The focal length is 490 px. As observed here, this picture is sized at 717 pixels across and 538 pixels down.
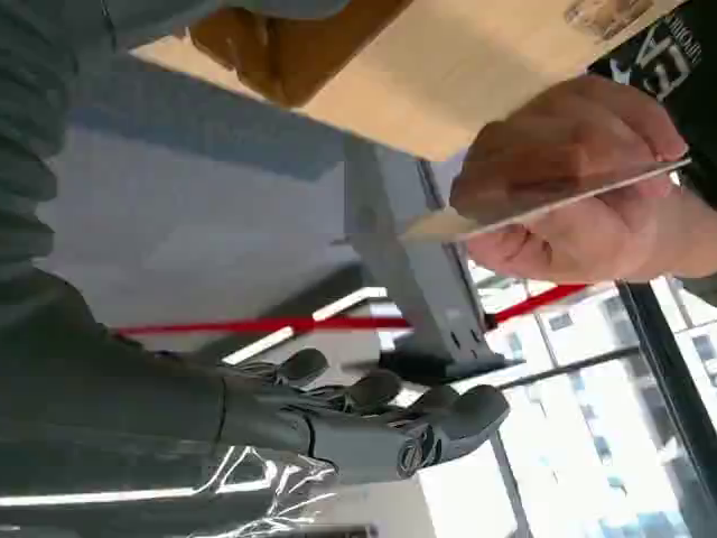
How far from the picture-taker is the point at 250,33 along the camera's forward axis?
0.26 m

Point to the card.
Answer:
(543, 202)

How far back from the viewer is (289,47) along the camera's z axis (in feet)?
0.86

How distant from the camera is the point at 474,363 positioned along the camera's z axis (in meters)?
1.26

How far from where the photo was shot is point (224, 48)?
24.6cm

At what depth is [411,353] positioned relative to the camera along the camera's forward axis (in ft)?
4.23

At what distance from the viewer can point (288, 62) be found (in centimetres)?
26.3

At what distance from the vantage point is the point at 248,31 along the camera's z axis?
26.1cm
